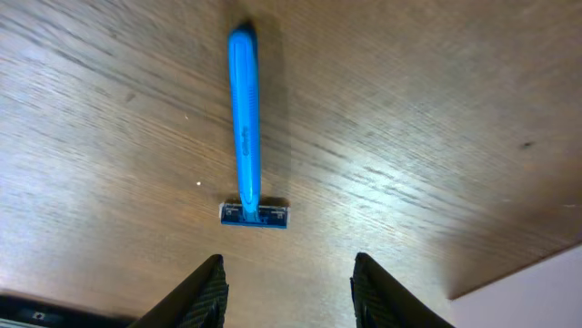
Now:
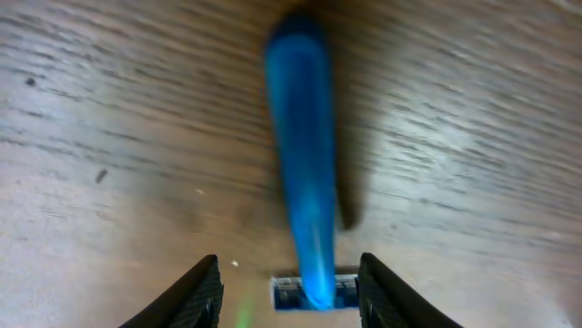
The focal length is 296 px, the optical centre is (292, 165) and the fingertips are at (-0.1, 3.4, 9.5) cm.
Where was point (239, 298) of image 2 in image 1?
[197, 212]
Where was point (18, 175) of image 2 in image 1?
[79, 88]
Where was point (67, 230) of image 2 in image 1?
[94, 137]
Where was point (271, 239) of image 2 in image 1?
[224, 163]
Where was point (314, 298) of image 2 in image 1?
[245, 211]
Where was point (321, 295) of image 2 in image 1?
[251, 207]
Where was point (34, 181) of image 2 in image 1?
[87, 94]
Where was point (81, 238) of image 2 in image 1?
[100, 145]
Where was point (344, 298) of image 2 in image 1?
[268, 218]
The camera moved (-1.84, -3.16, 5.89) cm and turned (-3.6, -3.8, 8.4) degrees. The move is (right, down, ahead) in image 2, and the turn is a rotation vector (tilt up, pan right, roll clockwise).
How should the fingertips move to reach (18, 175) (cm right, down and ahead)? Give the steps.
Same point in image 1: (79, 88)
Lens distortion: small
Without the rotation = (79, 88) rotated by (3.6, 3.8, -8.4) degrees = (95, 102)
Disparity in x = 95 − 18 = 77 px
Pixels from centre = 95 − 292 = -197 px
Depth = (focal length × move right − pixels from centre × move ahead) / disparity = (296 × (-1.84) − (-197) × 5.89) / 77 = (-544.64 − (-1160.33)) / 77 = 615.69 / 77 = 8.0 cm
Right of the camera = (x − centre x) × depth / focal length = (18 − 292) × 8.0 / 296 = -7.4 cm
Down from the camera = (y − centre y) × depth / focal length = (175 − 165) × 8.0 / 296 = 0.3 cm
From the fingertips = (right, down, depth) − fingertips = (-7.4, 0.3, 8.0) − (-0.1, 3.4, 9.5) = (-7.3, -3.1, -1.5) cm
Would closing now pinch that exact spot? no
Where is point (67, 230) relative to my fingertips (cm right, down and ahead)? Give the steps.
Same point in image 1: (94, 137)
Lens distortion: small
Without the rotation = (94, 137) rotated by (3.6, 3.8, -8.4) degrees = (117, 147)
Disparity in y = 147 − 230 = -83 px
Pixels from centre = 147 − 165 = -18 px
Depth = (focal length × move down − pixels from centre × move ahead) / disparity = (296 × (-3.16) − (-18) × 5.89) / (-83) = (-935.36 − (-106.02)) / (-83) = -829.34 / (-83) = 10.0 cm
Right of the camera = (x − centre x) × depth / focal length = (67 − 292) × 10.0 / 296 = -7.6 cm
Down from the camera = (y − centre y) × depth / focal length = (230 − 165) × 10.0 / 296 = 2.2 cm
From the fingertips = (right, down, depth) − fingertips = (-7.6, 2.2, 10.0) − (-0.1, 3.4, 9.5) = (-7.5, -1.2, 0.5) cm
Would closing now pinch that exact spot? no
